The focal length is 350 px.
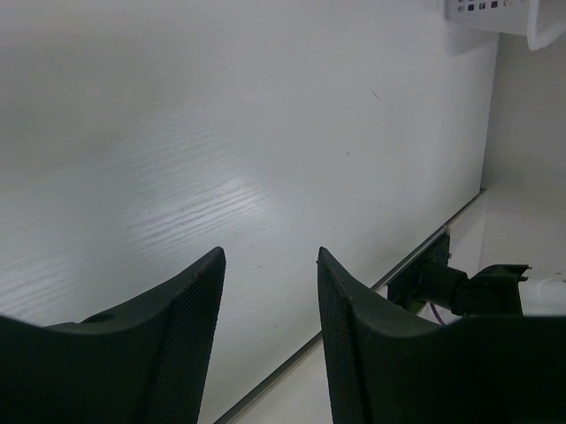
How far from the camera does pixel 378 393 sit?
6.1cm

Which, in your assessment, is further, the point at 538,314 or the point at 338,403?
the point at 538,314

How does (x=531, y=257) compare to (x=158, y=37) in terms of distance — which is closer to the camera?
(x=158, y=37)

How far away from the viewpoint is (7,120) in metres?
0.162

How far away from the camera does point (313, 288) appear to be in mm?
367

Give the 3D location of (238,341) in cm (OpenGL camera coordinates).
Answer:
(-4.0, -11.2, -30.8)

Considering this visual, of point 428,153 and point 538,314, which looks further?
point 428,153

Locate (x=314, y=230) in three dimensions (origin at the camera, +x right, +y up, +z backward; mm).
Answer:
(31, -15, -346)

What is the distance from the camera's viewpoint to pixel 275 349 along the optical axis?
1.137 feet

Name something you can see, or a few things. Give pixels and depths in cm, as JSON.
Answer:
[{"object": "table", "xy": [222, 106], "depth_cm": 24.1}]

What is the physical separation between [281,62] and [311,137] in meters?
0.071

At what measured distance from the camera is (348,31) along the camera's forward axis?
31.3 cm

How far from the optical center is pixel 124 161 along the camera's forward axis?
20.4 cm

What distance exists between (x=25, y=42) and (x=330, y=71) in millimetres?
225

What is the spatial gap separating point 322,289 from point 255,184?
0.529ft

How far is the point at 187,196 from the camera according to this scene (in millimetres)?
239

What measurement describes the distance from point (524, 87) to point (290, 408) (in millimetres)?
633

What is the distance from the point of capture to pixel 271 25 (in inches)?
10.01
